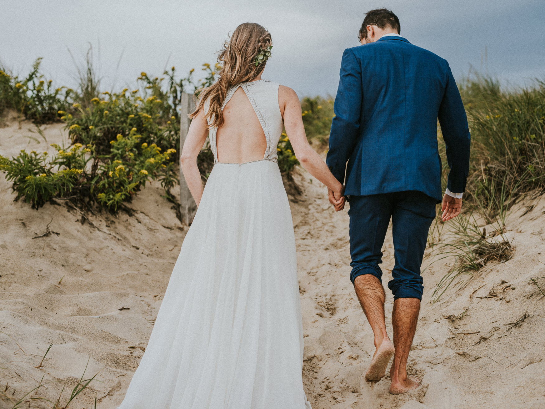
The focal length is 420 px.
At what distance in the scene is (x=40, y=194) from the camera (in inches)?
166

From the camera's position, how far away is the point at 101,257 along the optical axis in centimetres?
414

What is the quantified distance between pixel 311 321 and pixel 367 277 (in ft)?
3.55

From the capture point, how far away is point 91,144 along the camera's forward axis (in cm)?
520

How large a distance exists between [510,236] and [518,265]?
0.55 meters

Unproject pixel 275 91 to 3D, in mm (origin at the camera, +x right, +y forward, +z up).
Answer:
(17, 2418, 651)

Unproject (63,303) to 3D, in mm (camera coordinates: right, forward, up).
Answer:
(-1611, 3258, -764)

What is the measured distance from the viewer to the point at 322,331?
3.17 meters

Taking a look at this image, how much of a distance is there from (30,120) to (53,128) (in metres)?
0.37

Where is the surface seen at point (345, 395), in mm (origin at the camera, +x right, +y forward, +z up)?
(424, 2431, -1102)

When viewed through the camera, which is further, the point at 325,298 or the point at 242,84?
the point at 325,298

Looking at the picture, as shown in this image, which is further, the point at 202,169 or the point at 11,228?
the point at 202,169

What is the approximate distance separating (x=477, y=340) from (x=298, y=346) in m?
1.26

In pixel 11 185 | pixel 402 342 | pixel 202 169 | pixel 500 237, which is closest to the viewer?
pixel 402 342

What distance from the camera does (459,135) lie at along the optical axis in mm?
2643

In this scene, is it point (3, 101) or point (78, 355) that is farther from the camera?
point (3, 101)

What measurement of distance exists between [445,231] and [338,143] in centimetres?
249

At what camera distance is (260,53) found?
7.98ft

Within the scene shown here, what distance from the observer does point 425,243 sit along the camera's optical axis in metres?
2.52

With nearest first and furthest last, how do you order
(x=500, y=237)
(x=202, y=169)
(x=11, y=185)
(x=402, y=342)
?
(x=402, y=342) < (x=500, y=237) < (x=11, y=185) < (x=202, y=169)

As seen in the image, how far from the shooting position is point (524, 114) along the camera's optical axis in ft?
14.7

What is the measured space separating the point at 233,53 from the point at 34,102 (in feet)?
16.1

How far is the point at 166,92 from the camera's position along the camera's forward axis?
631cm
